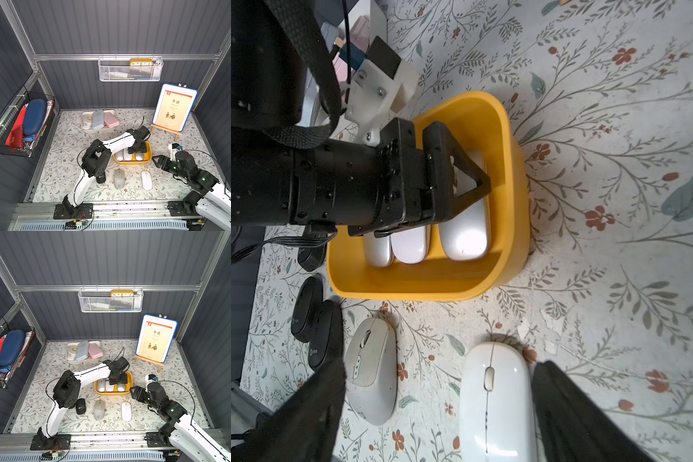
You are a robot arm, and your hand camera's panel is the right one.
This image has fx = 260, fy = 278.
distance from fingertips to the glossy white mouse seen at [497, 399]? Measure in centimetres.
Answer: ~14 centimetres
